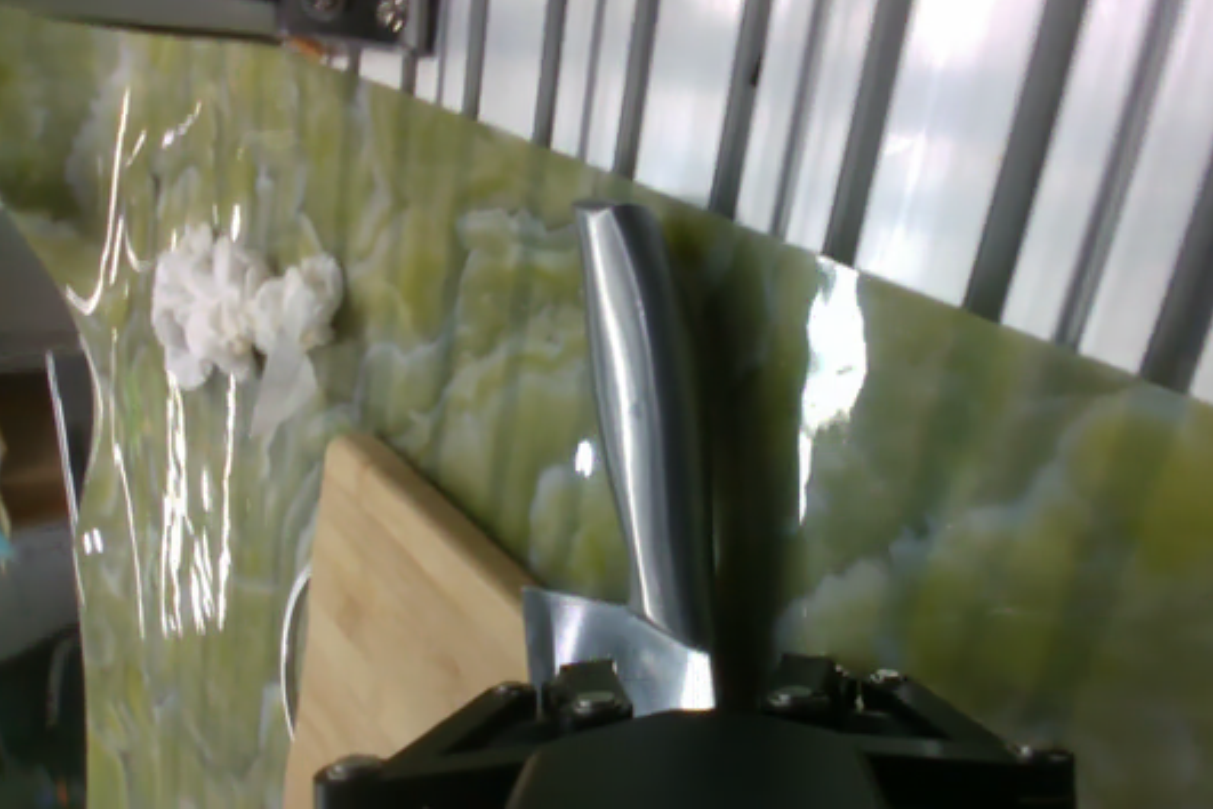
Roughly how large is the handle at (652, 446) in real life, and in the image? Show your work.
Real span ≈ 11.1 cm
Opposite edges: (622, 207), (677, 638)
Apparent span = √((677 - 622)² + (638 - 207)²) = 434 px
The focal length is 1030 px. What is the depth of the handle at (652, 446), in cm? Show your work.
Distance from the camera = focal length × real span / apparent span = 1030 × 11.1 / 434 = 26.3 cm
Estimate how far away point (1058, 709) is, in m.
0.218
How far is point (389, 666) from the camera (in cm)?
38.6
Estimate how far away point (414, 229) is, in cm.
37.3
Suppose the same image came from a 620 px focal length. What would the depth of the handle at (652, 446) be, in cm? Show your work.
Distance from the camera = focal length × real span / apparent span = 620 × 11.1 / 434 = 15.9 cm
